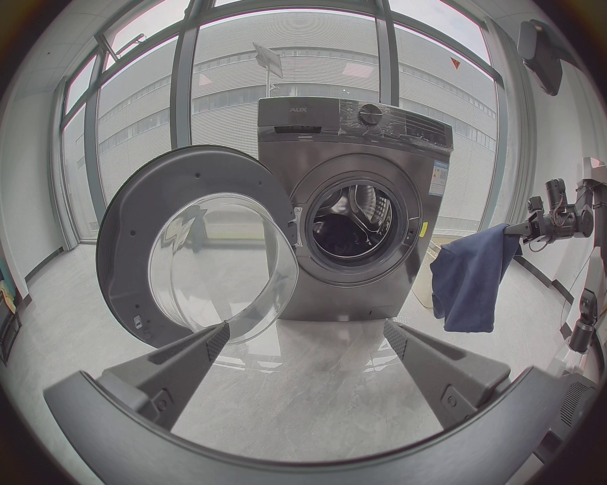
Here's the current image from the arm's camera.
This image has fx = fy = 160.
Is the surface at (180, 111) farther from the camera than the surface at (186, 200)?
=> yes
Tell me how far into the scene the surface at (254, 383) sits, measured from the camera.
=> 454 mm
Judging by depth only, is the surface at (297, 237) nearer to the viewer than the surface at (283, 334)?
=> yes
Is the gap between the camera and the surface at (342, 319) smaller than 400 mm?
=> no
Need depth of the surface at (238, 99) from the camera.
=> 905 mm
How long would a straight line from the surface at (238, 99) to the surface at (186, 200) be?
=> 1225 mm
